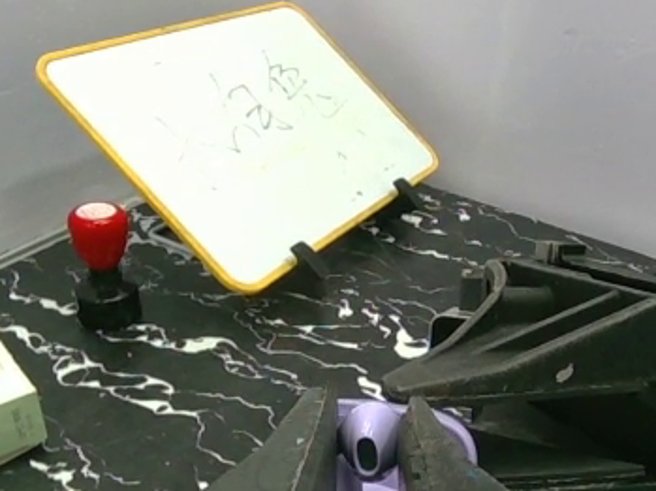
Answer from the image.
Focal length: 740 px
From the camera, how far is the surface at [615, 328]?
About 18.1 centimetres from the camera.
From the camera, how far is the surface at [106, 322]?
About 48.0 centimetres from the camera.
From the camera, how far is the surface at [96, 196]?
About 65.8 centimetres from the camera.
